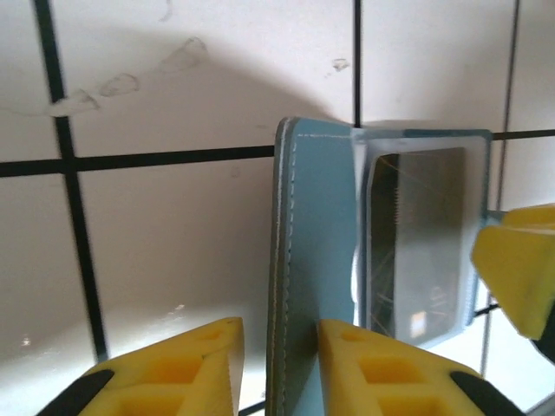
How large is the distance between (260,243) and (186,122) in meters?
0.049

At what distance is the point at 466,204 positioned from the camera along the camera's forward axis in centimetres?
15.8

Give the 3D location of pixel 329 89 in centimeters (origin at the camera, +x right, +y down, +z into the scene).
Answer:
(2.0, -4.4, 12.6)

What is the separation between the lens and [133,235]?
104mm

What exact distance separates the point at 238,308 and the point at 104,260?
4.9 centimetres

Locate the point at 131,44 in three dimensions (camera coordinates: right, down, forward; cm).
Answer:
(-4.0, -4.6, 9.5)

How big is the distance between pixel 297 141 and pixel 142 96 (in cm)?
4.7

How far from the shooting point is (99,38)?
91 millimetres

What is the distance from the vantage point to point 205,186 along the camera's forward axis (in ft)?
0.364

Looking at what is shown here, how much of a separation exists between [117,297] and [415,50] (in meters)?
0.147

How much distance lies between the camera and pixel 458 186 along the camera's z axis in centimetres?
15.3

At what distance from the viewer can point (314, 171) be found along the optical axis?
0.308 feet

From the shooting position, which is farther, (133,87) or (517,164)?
(517,164)

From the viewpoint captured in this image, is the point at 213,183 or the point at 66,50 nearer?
the point at 66,50

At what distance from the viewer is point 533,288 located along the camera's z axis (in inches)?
3.92

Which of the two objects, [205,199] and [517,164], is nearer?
[205,199]

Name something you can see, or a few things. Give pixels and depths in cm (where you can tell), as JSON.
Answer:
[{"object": "clear pocket", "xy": [416, 140]}, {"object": "card holder", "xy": [316, 261], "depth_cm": 9.6}]

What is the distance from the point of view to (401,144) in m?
0.131
